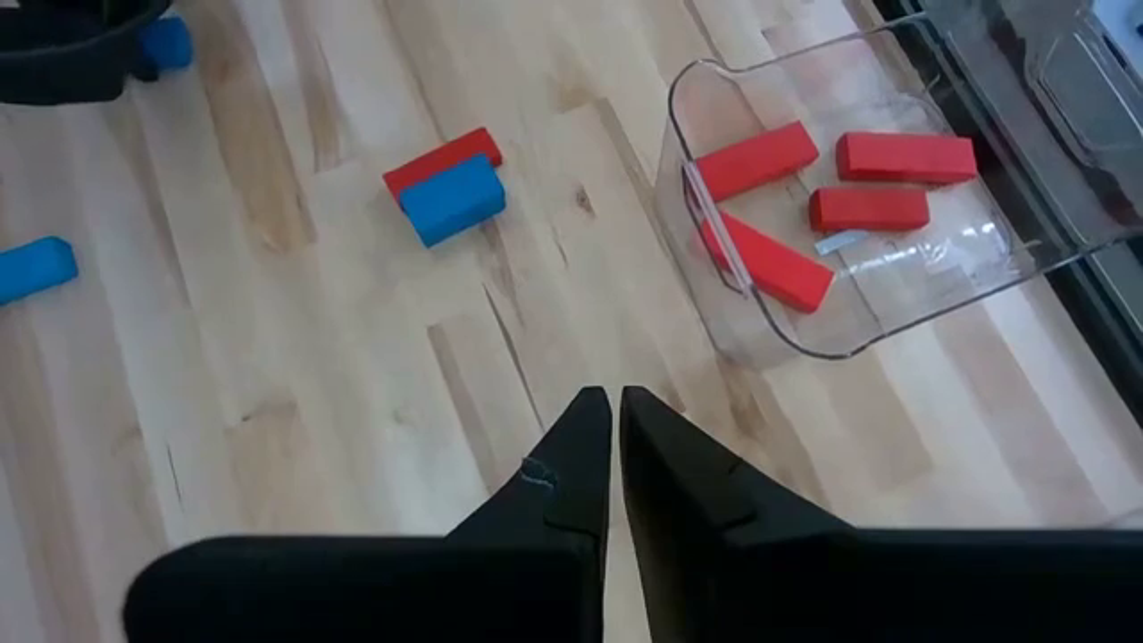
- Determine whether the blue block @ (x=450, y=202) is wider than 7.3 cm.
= no
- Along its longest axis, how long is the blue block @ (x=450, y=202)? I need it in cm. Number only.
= 5.9
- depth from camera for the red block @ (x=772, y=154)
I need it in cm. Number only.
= 38.9
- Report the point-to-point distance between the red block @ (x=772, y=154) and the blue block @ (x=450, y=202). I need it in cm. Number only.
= 21.5
